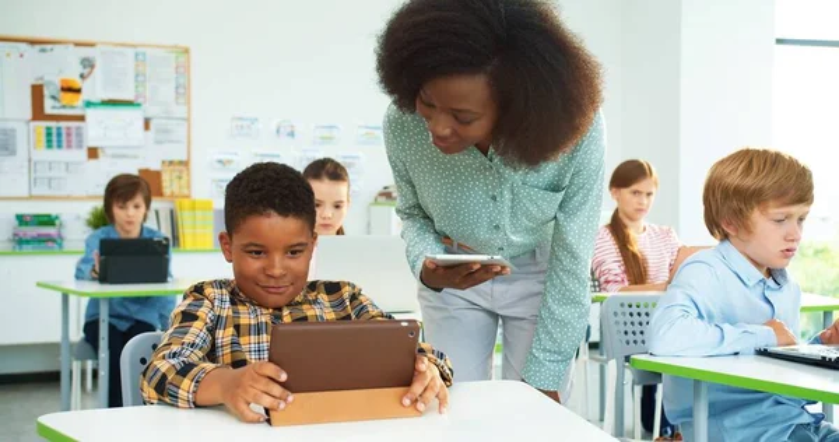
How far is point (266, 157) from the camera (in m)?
6.664
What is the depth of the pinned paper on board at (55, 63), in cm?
621.1
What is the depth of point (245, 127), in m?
6.613
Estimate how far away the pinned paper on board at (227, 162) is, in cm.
659.0
